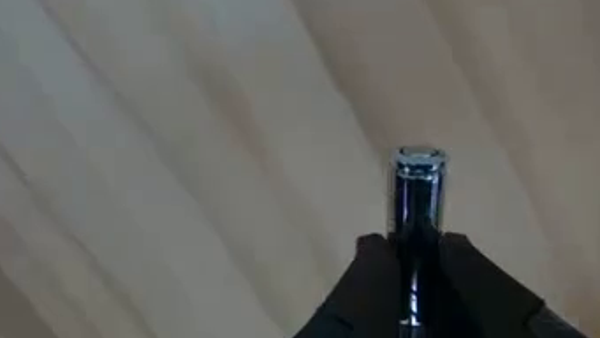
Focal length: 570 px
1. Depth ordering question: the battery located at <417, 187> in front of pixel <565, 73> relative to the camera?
yes
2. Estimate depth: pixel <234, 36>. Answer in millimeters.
~143 millimeters
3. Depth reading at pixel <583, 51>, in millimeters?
~131 millimeters
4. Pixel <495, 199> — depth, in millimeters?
~146 millimeters
